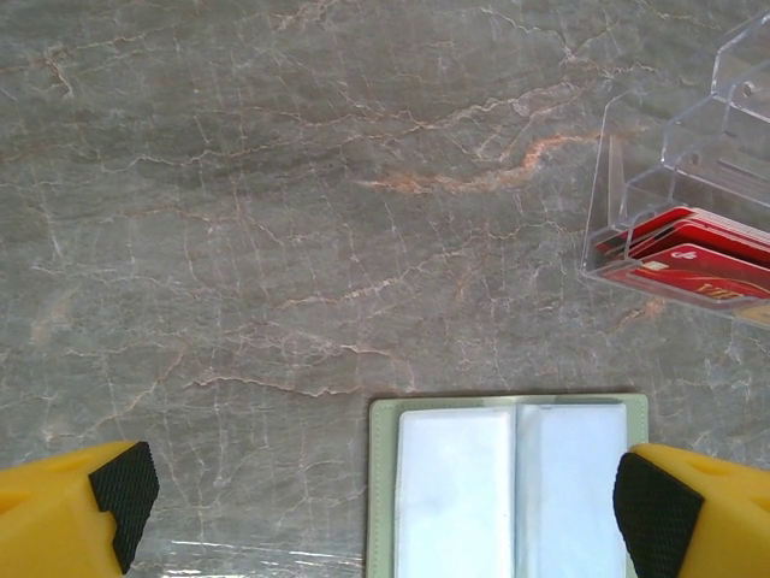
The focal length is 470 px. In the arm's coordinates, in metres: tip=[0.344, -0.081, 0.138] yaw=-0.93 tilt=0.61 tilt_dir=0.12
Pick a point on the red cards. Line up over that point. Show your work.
Red cards: at (704, 252)
Going straight down, the gripper lands at: (298, 386)
Error right in the picture ≈ 0.180 m
Error up in the picture ≈ 0.058 m
Picture right, in the arm's axes = (cos(yaw), sin(yaw)) = (cos(-0.93), sin(-0.93)) = (0.598, -0.802)
Picture up, in the arm's axes = (-sin(yaw), cos(yaw)) = (0.802, 0.598)
Move = error right * picture right + error up * picture up = 0.180 * (0.598, -0.802) + 0.058 * (0.802, 0.598) = (0.154, -0.110) m
Goal = tip + move = (0.344, -0.081) + (0.154, -0.110) = (0.498, -0.191) m
Distance to move = sqrt(0.154^2 + (-0.110)^2) = 0.189 m
Lined up to begin with (within 0.02 m)? 0.189 >= 0.02, so no
